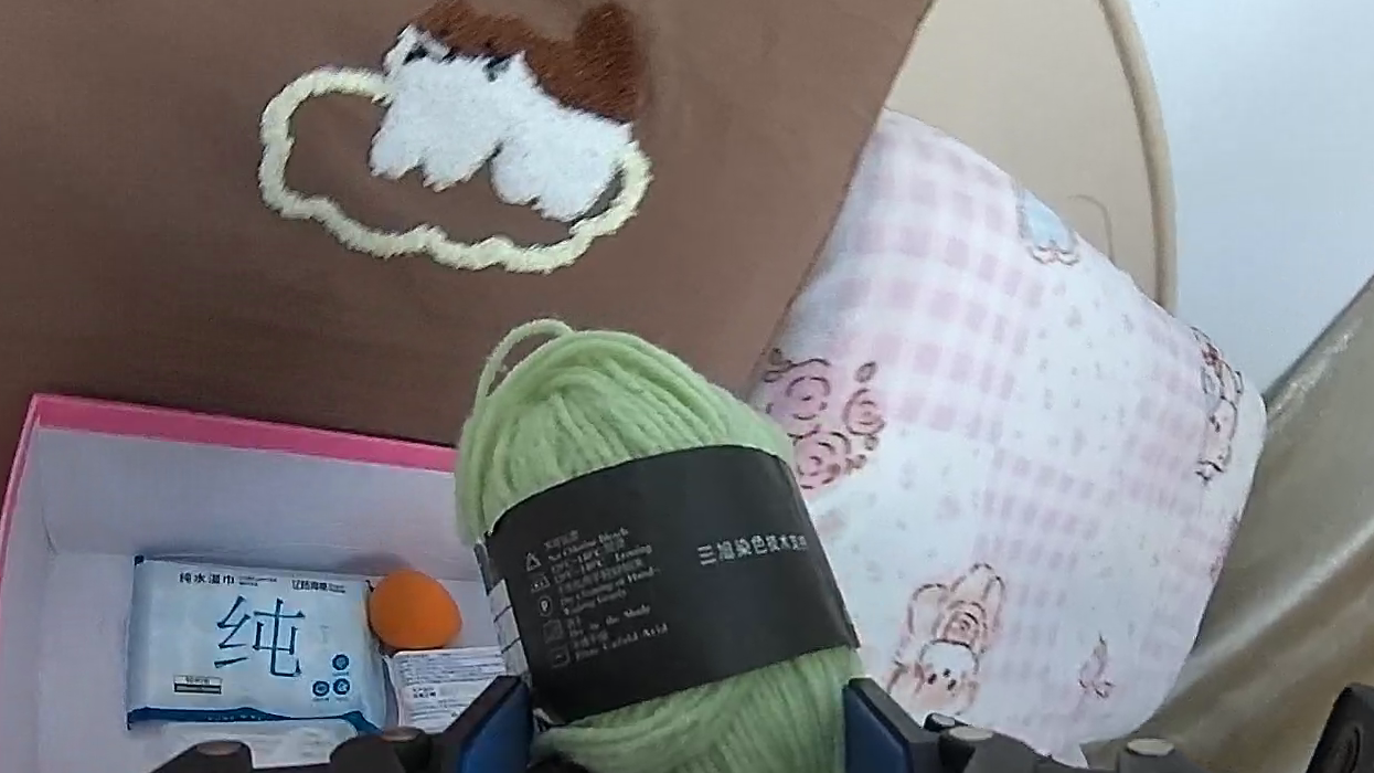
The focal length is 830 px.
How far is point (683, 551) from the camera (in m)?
0.14
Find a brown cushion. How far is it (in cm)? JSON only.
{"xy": [93, 89], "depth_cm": 21.9}
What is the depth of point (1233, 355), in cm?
78.1
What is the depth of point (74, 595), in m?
0.31
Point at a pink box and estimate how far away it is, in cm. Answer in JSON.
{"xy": [110, 484], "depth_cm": 29.3}
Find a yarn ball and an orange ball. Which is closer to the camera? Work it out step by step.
Yarn ball: at (742, 758), depth: about 13.7 cm
Orange ball: at (411, 613), depth: about 38.3 cm
Compare the depths: 13.7 < 38.3
Closer to the camera: yarn ball
